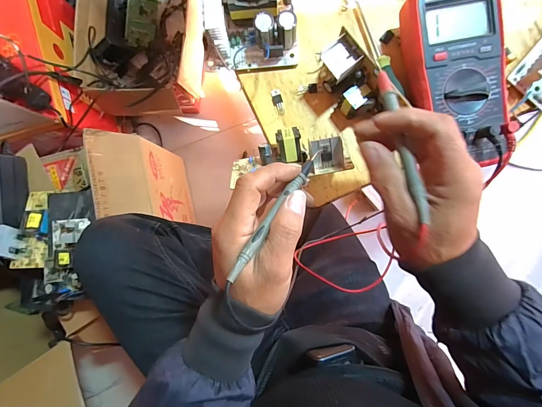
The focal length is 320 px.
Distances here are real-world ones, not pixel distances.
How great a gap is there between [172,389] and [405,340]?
301 mm

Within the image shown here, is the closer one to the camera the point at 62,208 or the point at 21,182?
the point at 62,208

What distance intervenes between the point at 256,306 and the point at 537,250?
954 mm

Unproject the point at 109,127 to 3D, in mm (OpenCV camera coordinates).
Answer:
(-442, -206, 891)

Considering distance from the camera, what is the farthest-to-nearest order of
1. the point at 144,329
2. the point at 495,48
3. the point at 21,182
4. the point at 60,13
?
the point at 60,13, the point at 21,182, the point at 144,329, the point at 495,48

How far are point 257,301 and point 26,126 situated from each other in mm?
669

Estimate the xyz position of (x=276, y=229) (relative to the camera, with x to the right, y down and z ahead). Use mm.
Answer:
(5, 21, 246)

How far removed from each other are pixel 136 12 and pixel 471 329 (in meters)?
1.02

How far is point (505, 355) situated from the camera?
243 mm

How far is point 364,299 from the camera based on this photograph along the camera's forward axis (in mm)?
546

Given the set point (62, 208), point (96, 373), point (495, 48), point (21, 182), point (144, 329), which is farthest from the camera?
point (96, 373)

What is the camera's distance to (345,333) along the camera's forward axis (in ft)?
1.43

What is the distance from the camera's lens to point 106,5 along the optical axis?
0.85m

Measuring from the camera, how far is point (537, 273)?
0.86 m

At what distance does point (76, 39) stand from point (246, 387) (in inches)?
33.67

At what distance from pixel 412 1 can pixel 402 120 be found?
0.17m

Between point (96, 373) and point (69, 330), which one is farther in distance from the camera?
point (96, 373)

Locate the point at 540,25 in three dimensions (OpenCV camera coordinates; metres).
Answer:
(0.303, -0.199, 0.359)

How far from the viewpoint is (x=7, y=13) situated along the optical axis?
28.06 inches

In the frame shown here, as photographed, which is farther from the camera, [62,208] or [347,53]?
[62,208]

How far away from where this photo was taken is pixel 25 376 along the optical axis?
0.63 meters

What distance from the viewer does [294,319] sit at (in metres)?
0.53

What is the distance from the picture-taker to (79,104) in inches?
30.54
